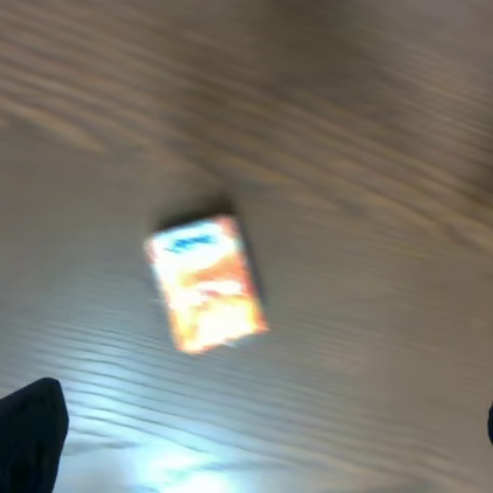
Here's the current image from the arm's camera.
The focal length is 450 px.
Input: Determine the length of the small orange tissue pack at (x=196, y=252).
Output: 7.6 centimeters.
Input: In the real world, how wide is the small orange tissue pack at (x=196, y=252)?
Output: The small orange tissue pack at (x=196, y=252): about 5.4 centimeters.
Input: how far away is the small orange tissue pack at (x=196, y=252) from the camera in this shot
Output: Maybe 26.7 centimeters.
